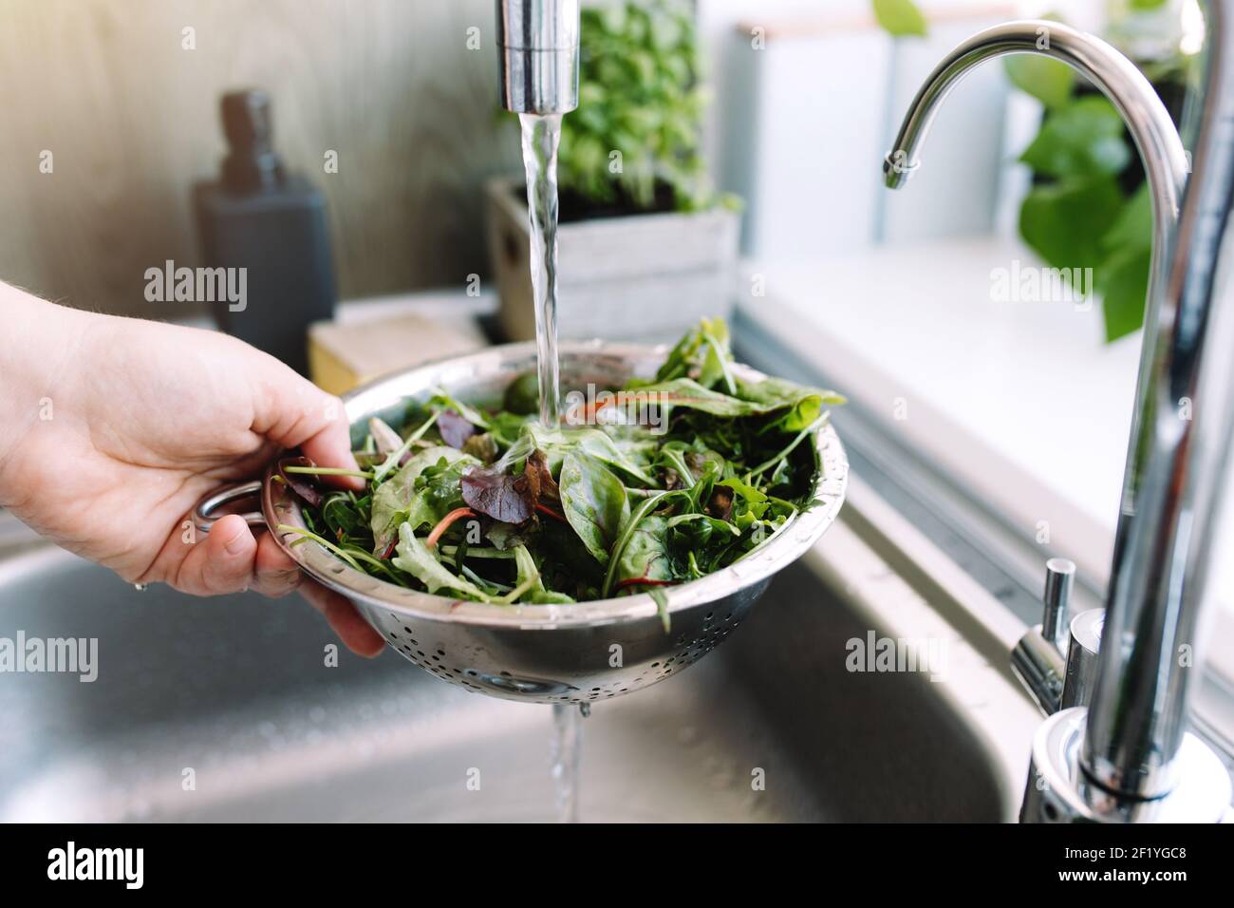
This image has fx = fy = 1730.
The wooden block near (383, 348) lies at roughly 104.3 cm from the camera.
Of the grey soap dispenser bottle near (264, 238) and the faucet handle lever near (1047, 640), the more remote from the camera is the grey soap dispenser bottle.
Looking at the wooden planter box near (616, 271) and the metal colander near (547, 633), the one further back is the wooden planter box.
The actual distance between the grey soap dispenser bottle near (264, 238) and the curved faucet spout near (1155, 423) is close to 65.6 cm.
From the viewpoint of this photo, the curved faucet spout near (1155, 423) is 55.5 cm away.
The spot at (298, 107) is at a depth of 110.9 cm.
